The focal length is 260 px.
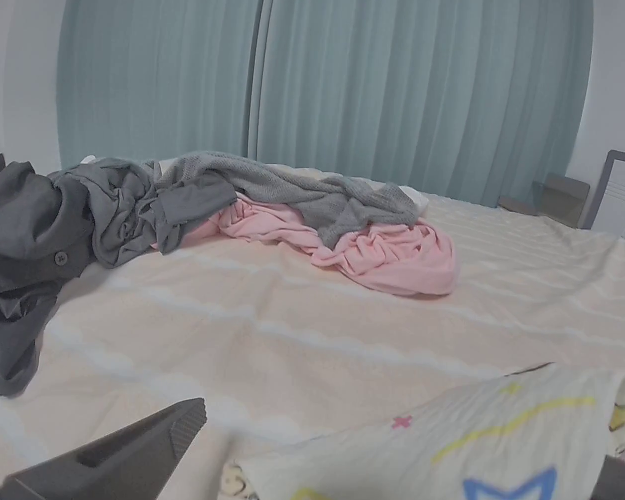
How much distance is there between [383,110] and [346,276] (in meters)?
1.12

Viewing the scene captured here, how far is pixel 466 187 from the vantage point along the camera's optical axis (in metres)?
1.19

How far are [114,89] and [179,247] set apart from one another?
67.50 inches

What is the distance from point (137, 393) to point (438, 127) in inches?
54.09

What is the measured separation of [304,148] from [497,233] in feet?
3.14

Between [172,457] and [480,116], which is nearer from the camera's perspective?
[172,457]

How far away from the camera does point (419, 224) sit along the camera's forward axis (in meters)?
0.28

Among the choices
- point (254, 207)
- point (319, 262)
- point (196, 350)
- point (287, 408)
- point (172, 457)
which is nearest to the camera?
point (172, 457)

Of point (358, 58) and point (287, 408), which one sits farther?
point (358, 58)

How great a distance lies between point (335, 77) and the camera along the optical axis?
1.08m

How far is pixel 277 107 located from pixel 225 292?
1.21m

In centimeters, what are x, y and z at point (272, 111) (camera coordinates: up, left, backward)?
(67.7, 19.7, -118.5)

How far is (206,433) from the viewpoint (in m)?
0.11

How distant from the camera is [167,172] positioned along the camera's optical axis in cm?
32.1

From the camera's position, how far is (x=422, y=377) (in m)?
0.15

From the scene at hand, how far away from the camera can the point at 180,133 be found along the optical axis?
1.28 metres

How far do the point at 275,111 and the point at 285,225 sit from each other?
1090 mm

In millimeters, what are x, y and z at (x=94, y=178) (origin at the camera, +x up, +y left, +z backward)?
(80, 231, -223)

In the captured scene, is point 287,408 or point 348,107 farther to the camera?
point 348,107

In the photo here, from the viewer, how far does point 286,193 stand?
0.32 meters

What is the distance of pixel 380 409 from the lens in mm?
128

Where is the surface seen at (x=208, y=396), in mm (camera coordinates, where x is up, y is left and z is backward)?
(-82, 60, -127)

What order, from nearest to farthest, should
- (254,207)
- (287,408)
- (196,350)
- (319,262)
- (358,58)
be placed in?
1. (287,408)
2. (196,350)
3. (319,262)
4. (254,207)
5. (358,58)
